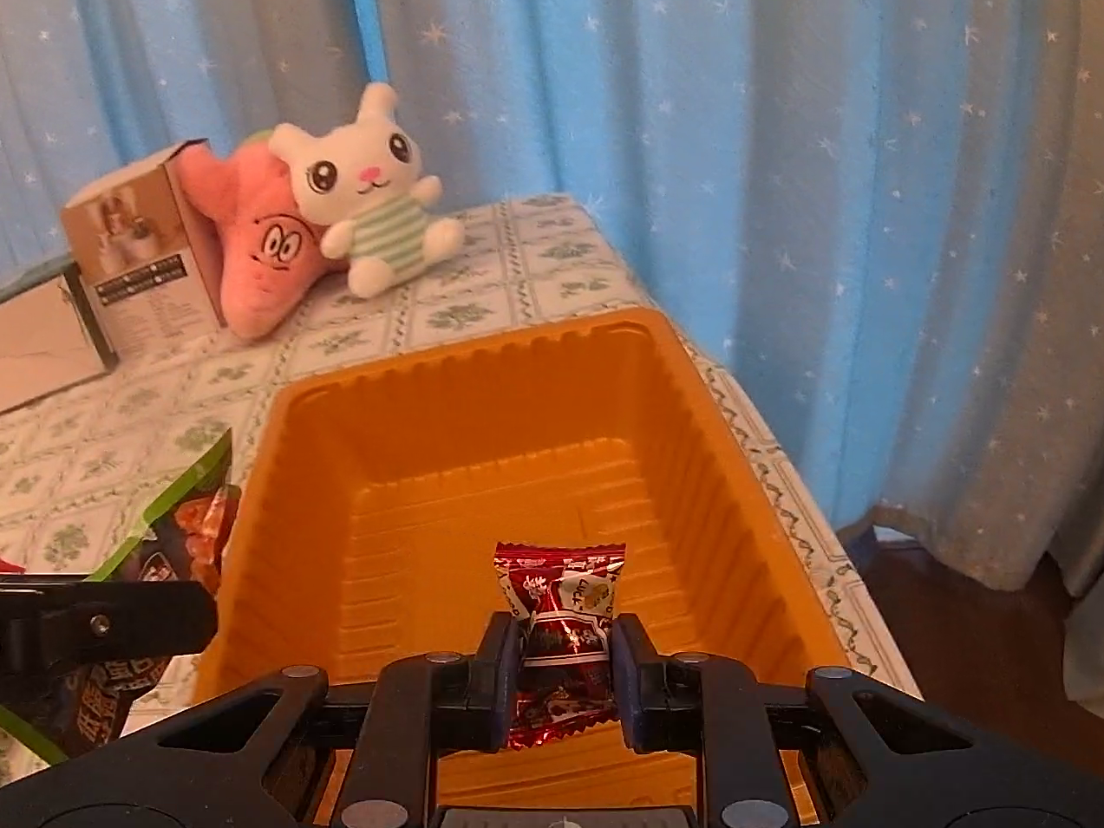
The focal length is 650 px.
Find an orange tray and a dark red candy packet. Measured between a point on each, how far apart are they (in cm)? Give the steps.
Orange tray: pixel (582, 432), depth ≈ 36.6 cm
Dark red candy packet: pixel (558, 592), depth ≈ 14.5 cm
Gap across the image ≈ 5.2 cm
Depth gap = 36.6 − 14.5 = 22.1 cm
Straight-line distance = √(gap across the image² + depth gap²) = √(5.2² + 22.1²) = 22.7 cm
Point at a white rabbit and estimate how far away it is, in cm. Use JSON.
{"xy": [360, 185], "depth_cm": 50.1}
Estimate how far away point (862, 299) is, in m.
0.80
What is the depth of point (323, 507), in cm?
32.4
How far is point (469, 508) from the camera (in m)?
0.34
